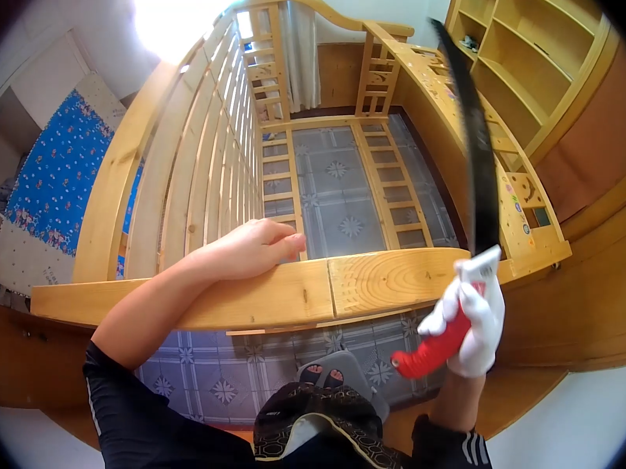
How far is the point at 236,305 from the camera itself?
0.825 ft

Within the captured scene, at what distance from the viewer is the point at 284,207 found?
2.050 meters

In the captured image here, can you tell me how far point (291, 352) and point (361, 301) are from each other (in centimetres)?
153.3

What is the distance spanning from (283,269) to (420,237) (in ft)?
6.549

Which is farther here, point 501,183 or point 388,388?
point 388,388

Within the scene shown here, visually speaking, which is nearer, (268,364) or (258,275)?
(258,275)

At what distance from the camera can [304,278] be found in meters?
0.265

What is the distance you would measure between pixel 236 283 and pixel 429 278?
0.764 ft

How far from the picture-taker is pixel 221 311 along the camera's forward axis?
0.813 feet

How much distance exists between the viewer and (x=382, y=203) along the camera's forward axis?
1993 millimetres

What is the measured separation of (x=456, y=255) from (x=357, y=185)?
6.166ft

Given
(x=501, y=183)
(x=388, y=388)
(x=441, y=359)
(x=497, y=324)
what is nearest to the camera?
(x=497, y=324)

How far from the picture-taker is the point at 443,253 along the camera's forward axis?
0.294 meters

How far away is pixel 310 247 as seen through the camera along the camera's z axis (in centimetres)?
192.5

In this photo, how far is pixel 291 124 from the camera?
2.316 m

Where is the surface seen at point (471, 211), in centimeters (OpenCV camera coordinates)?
(16.0, -2.4, 20.4)

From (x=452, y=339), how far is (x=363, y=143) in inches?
92.82

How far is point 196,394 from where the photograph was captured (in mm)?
1408

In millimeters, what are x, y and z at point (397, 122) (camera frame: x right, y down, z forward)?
(966, -1293, 2430)

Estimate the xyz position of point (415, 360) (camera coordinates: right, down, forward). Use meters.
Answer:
(0.118, 0.145, 0.233)

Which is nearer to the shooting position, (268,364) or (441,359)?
(441,359)

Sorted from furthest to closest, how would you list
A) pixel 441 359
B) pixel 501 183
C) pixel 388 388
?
pixel 388 388 > pixel 501 183 > pixel 441 359

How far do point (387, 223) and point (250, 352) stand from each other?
1.471m
